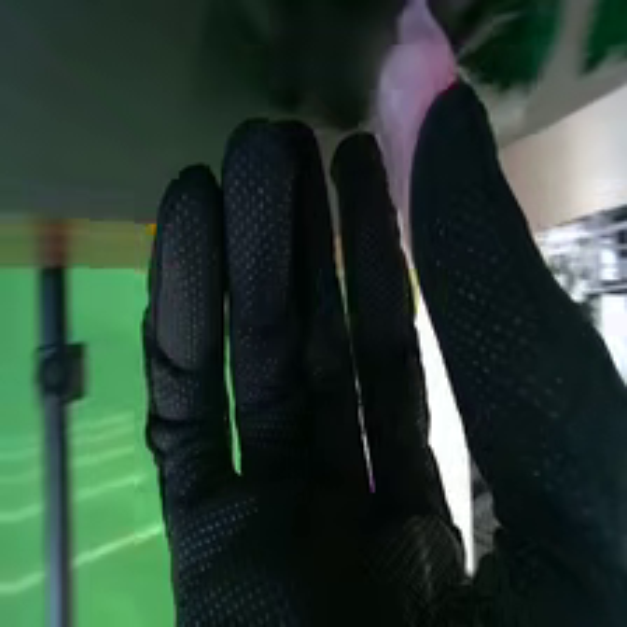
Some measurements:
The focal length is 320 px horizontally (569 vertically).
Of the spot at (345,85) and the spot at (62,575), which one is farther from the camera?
The spot at (62,575).

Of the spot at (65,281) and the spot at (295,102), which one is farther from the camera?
The spot at (65,281).

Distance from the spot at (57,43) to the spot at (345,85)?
3.7 inches.

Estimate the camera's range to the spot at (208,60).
4.2 inches.

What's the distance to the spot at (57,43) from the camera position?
3.7 inches.

